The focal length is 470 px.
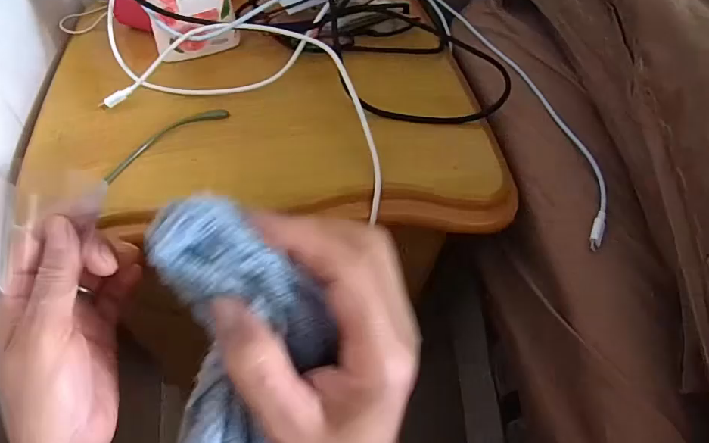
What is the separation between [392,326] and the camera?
18.8 centimetres

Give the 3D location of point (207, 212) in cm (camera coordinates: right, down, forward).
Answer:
(-5.7, -0.4, 17.5)

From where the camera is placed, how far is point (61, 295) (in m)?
0.187

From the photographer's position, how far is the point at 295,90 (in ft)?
1.190

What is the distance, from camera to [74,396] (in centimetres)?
17.5

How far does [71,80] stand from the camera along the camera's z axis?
0.376 m

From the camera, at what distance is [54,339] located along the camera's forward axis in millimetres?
173

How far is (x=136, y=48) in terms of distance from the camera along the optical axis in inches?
16.94

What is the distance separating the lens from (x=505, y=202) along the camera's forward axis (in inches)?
12.90

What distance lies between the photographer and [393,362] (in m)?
0.183

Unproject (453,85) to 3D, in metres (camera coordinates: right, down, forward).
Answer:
(0.089, -0.119, 0.388)
